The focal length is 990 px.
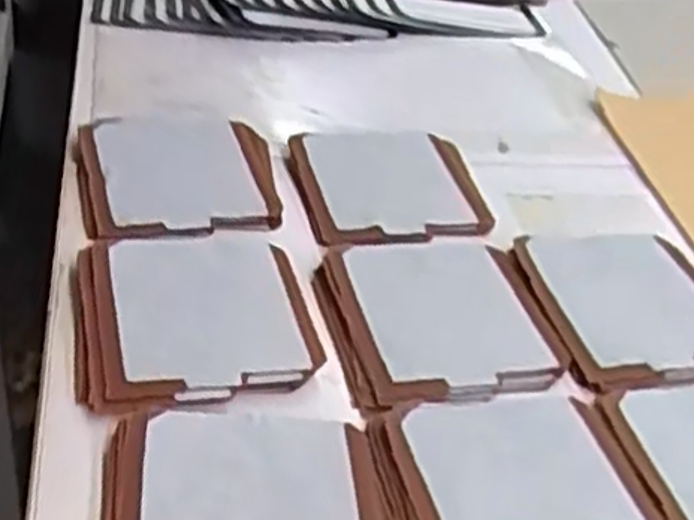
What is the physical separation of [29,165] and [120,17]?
0.428 metres

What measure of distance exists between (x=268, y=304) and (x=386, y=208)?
0.187m

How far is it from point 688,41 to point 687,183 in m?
0.174

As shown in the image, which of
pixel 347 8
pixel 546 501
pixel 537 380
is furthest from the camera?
pixel 347 8

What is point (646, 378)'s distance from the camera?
0.605 m

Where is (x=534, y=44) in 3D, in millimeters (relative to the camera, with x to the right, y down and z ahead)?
(183, -211, 990)

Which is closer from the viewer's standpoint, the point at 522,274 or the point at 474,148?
the point at 522,274

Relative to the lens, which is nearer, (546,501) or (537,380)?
(546,501)

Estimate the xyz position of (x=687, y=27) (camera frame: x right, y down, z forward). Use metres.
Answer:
(0.381, -0.261, 1.149)

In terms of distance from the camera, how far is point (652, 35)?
3.756 ft

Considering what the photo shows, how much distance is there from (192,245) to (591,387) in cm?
26.3

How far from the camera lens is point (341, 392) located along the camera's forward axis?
566 mm

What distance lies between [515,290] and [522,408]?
0.110m

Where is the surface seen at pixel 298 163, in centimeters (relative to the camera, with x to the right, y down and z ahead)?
(-3.7, -7.2, 73.7)

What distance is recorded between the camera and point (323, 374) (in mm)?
573

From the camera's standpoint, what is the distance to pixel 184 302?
592mm

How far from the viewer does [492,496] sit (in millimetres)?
502

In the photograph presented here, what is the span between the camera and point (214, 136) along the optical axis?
72.5cm

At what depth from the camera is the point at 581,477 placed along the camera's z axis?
1.720ft

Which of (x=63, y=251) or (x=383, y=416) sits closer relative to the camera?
(x=383, y=416)

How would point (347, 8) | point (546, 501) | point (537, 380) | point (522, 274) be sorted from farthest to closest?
point (347, 8) → point (522, 274) → point (537, 380) → point (546, 501)

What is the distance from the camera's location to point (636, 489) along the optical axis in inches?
20.84

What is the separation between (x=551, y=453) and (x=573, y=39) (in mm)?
577
